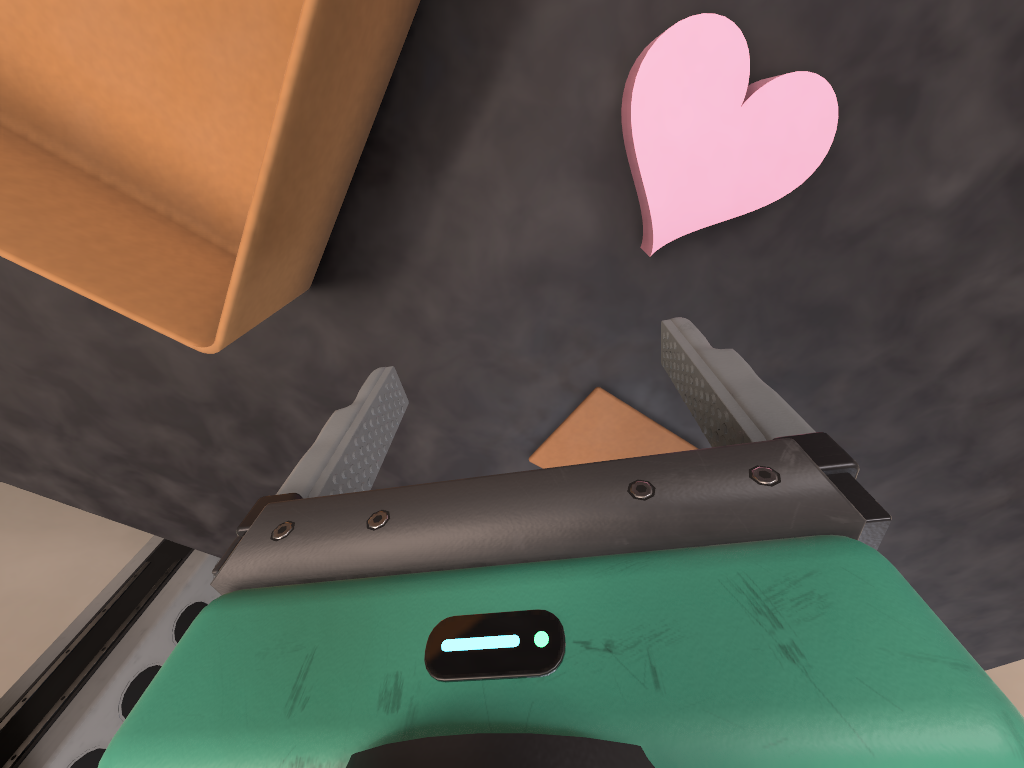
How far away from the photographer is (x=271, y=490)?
362mm

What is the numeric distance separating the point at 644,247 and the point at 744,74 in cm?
8.3

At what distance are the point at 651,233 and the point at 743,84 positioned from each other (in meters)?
0.069

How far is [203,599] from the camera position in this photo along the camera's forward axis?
26.79 inches

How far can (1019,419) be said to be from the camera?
28.8cm

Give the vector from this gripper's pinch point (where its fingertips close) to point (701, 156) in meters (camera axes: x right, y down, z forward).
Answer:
(0.086, -0.102, 0.023)

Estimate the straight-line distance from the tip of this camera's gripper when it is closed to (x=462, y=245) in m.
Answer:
0.110

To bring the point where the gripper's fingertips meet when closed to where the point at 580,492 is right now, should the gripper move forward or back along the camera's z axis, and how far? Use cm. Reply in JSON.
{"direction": "back", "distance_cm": 9.3}

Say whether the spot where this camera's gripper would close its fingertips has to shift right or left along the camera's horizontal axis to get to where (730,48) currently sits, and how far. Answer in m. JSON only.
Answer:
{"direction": "right", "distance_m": 0.088}

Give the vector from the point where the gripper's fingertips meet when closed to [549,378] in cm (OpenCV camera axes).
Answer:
(2.2, 0.4, 12.0)

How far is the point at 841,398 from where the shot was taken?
28.4 cm

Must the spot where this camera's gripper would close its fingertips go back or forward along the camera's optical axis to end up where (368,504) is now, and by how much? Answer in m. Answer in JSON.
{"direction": "back", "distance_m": 0.084}

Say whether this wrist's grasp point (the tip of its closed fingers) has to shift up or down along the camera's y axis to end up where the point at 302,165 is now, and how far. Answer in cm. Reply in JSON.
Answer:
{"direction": "up", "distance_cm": 7.9}

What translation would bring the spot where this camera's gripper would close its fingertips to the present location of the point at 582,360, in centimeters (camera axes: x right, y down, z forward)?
(4.4, -0.8, 11.0)

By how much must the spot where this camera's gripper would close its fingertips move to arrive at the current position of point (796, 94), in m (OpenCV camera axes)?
(0.121, -0.121, 0.009)

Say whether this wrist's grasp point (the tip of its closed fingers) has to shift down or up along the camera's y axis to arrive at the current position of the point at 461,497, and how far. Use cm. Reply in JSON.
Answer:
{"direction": "down", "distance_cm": 3.1}

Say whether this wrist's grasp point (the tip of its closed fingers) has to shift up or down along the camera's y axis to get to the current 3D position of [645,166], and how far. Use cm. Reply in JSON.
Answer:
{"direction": "up", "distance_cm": 9.8}

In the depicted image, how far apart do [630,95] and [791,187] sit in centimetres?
9.3

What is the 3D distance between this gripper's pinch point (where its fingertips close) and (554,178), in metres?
0.118

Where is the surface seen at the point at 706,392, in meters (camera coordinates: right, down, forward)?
(0.057, 0.003, 0.114)
